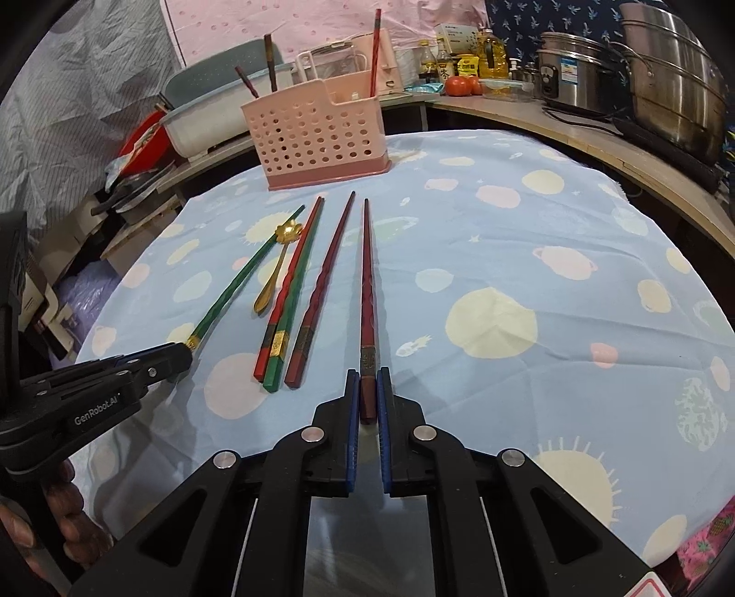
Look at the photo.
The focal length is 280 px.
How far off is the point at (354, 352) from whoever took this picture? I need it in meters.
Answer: 0.156
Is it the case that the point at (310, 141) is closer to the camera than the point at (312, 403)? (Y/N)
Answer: N.
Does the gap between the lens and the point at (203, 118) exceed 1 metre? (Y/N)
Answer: N.
